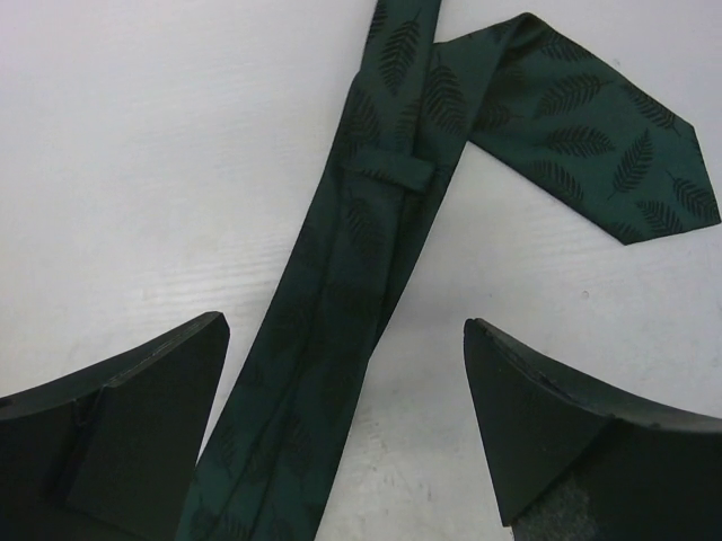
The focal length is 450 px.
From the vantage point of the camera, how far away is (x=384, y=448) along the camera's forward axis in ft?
0.764

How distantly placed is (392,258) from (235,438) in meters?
0.122

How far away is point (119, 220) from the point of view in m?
0.227

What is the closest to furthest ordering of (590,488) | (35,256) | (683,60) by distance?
(590,488) < (35,256) < (683,60)

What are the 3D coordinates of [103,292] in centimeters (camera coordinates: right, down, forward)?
(-13.1, 0.9, 22.5)

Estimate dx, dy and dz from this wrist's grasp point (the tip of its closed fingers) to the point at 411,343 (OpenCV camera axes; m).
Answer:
(0.033, 0.019, 0.086)

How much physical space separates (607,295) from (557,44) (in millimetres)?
140

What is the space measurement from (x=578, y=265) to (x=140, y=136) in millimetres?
245

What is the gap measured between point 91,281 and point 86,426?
0.176m

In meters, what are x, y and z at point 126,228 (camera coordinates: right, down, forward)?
(-0.120, -0.025, 0.227)

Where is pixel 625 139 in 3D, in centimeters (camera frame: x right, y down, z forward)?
(14.7, -7.5, 24.2)

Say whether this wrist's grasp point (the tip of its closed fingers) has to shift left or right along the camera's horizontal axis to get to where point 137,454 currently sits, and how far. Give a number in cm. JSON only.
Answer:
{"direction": "left", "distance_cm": 4.2}

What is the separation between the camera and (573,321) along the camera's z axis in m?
0.242

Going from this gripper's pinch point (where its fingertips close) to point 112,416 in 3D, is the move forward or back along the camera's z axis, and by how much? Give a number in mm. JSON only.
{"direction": "back", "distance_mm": 66}

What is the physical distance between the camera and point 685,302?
0.811 ft

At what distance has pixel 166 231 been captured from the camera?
22.9 cm

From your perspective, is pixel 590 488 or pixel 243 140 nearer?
pixel 590 488

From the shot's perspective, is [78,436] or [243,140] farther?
[243,140]

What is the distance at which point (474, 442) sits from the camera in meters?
0.236

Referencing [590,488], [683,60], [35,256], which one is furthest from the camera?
[683,60]

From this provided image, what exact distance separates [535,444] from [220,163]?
7.94 inches

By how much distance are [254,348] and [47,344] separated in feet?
0.343

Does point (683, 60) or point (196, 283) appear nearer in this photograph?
point (196, 283)

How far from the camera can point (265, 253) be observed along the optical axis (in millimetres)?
232

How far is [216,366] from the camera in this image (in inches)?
5.56

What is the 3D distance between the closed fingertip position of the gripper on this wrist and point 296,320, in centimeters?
8.3

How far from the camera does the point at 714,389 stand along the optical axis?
9.72 inches
